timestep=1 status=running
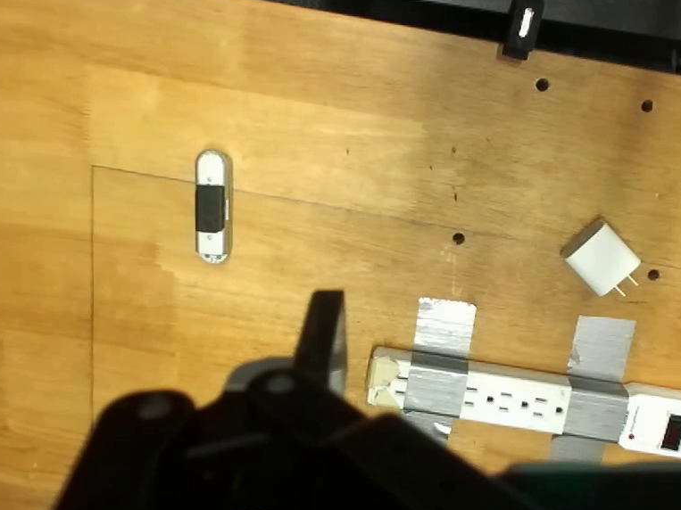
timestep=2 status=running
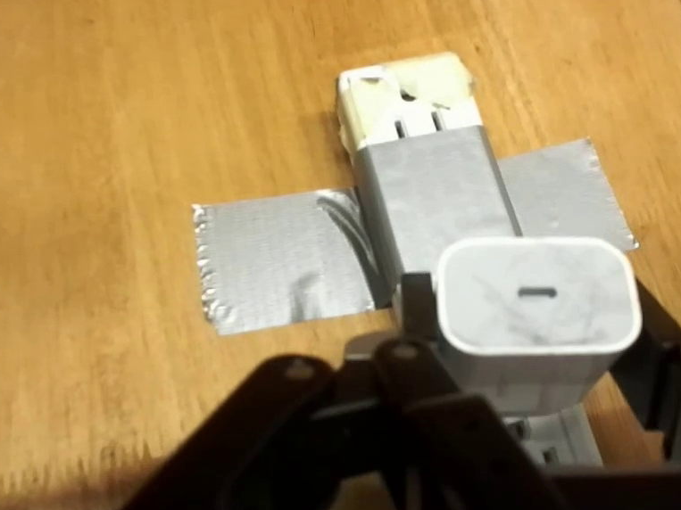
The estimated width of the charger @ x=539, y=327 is 1.7 inches.
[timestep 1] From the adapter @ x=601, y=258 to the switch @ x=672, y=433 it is 6.2 inches.
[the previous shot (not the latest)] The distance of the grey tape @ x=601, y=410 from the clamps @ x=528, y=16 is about 12.2 inches.
